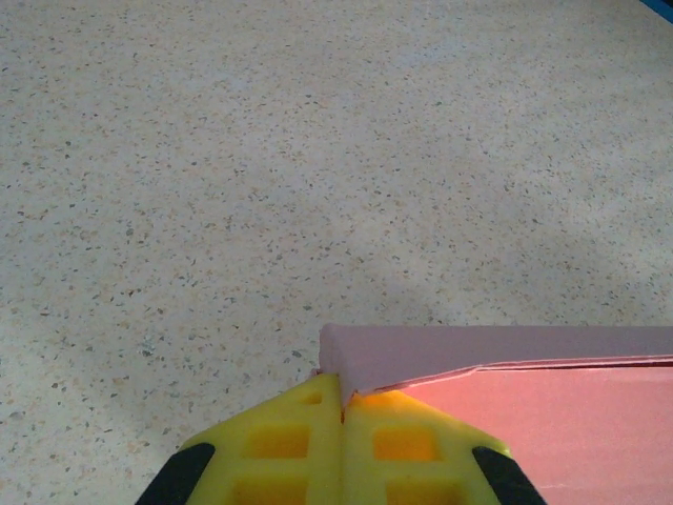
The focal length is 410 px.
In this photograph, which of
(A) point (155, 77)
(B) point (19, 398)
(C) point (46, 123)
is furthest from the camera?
(A) point (155, 77)

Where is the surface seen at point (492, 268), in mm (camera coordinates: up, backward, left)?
(-11, -255, -98)

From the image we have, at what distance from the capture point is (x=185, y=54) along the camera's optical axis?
1.076ft

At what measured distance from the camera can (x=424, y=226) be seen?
26.5 cm

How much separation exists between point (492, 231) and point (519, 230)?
0.021 meters

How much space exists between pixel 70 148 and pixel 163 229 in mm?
90

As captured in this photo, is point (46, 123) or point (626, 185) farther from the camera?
point (626, 185)

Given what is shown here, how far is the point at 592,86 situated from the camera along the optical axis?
395mm

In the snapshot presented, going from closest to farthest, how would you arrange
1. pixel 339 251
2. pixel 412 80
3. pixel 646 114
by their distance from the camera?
pixel 339 251 → pixel 412 80 → pixel 646 114

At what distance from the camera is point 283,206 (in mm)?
258

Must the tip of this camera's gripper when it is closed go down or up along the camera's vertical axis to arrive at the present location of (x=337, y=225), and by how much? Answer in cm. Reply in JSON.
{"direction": "up", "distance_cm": 5.1}

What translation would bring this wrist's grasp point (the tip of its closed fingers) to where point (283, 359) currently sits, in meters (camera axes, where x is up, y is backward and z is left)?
(-0.019, -0.112, 0.028)

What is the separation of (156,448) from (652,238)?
0.341 meters

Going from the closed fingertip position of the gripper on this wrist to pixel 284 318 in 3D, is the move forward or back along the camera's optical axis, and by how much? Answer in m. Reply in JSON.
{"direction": "forward", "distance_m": 0.124}

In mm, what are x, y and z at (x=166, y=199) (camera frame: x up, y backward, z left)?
(32, -247, 103)

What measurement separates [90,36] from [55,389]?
28.1 cm

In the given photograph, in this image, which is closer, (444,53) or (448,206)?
(448,206)

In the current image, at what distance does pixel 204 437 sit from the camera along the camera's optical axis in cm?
6.7

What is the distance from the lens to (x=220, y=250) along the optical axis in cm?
23.3

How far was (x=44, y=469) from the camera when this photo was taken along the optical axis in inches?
6.51

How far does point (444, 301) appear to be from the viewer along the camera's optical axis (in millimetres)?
237

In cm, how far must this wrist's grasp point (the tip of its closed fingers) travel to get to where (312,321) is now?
12.6

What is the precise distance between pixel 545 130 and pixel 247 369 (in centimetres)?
30.7

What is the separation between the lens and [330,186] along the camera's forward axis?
27.2cm

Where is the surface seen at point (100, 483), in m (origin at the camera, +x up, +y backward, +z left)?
(-0.095, -0.166, 0.097)

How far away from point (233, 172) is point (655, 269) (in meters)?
0.291

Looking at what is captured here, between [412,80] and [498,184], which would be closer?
[498,184]
